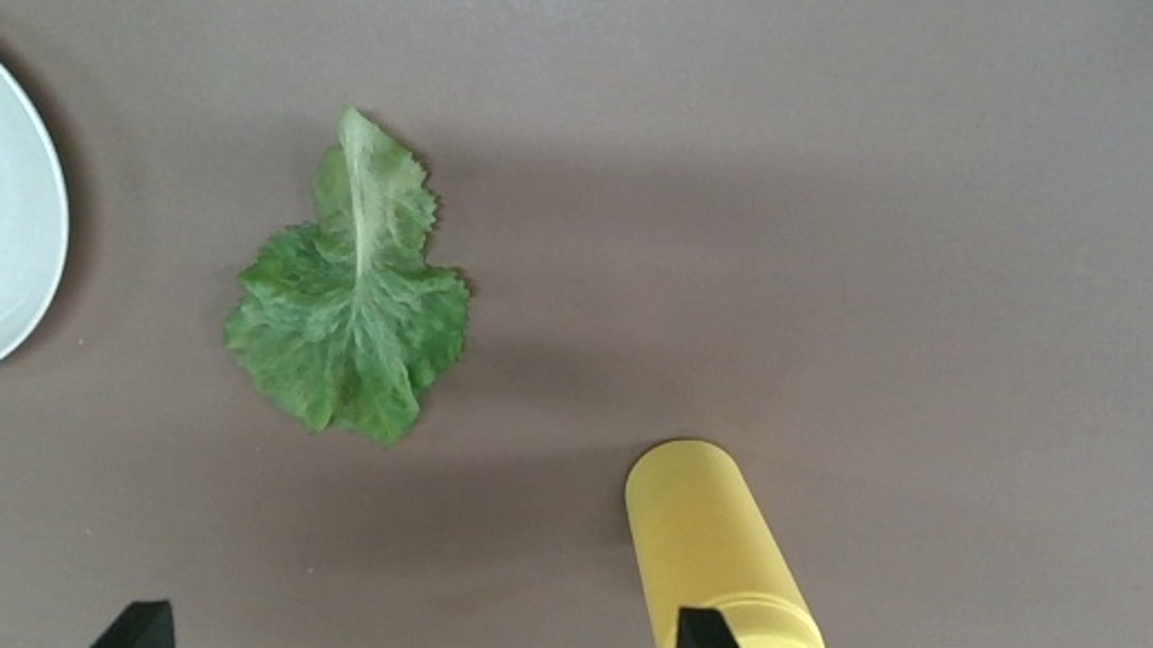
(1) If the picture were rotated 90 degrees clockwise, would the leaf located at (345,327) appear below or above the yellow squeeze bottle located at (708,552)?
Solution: above
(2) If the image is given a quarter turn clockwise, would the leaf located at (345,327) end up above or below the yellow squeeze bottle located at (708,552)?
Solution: above
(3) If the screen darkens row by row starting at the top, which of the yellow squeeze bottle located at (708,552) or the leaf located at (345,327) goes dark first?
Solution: the leaf
